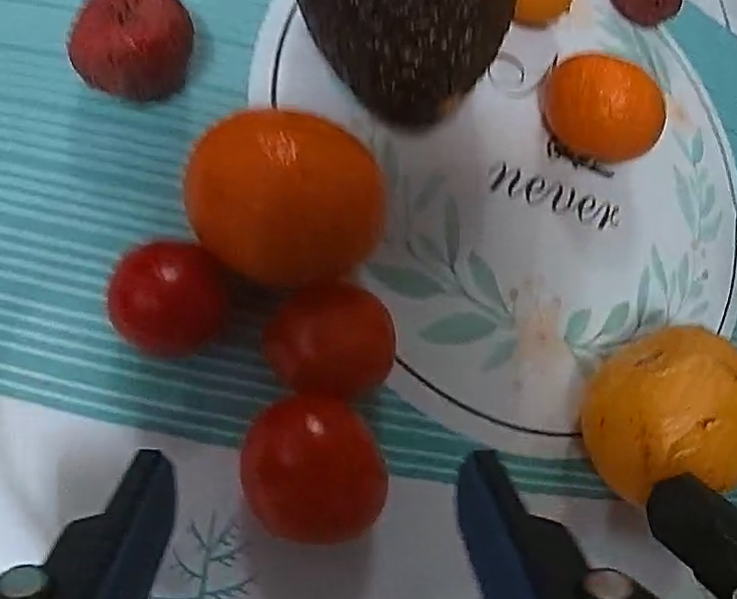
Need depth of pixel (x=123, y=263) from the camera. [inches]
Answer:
5.0 in
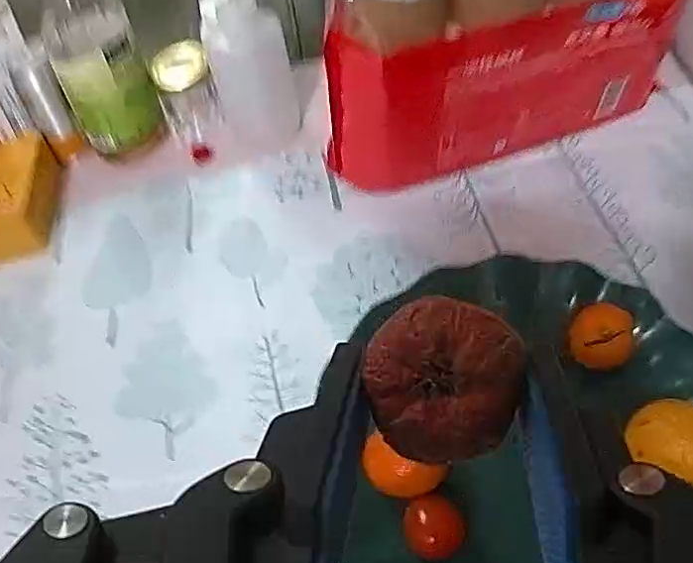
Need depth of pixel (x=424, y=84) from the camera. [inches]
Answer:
14.0 in
